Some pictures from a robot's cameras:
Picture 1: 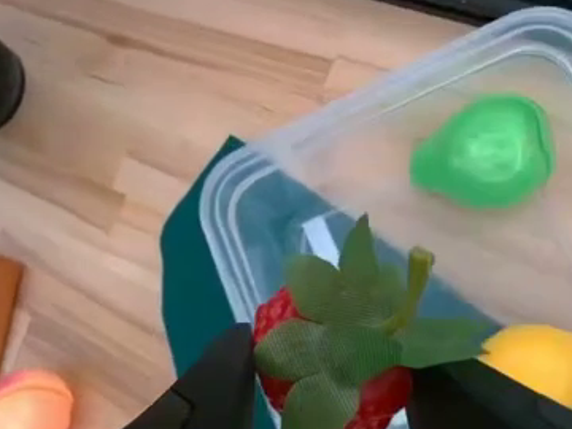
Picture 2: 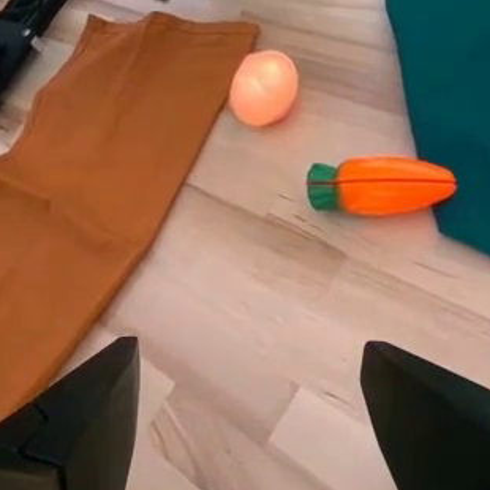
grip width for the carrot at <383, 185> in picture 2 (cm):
3.7
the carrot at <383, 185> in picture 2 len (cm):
9.1
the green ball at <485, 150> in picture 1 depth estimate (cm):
21.5
